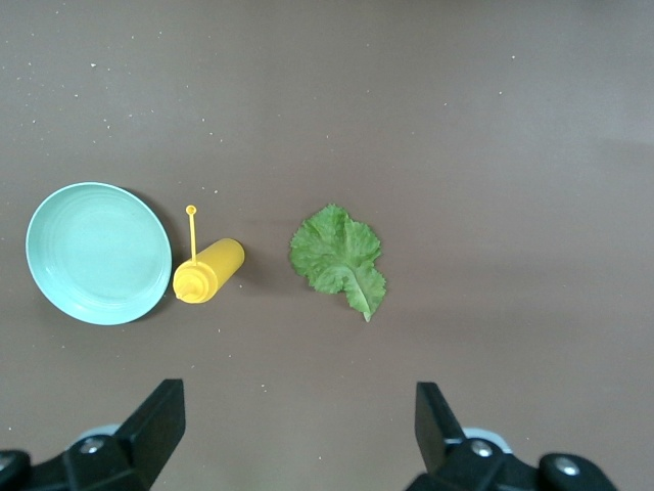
Prompt: If the lettuce at pixel column 334, row 250 were pushed sideways until it fit snugly against the yellow squeeze bottle at pixel column 200, row 276, which way would it travel in the photo, right or left?
Response: left

Prompt: If you tore the picture into two strips with a vertical tear separating the lettuce at pixel column 334, row 250 from the yellow squeeze bottle at pixel column 200, row 276, which strip would the lettuce at pixel column 334, row 250 be on, the right or left strip?
Response: right

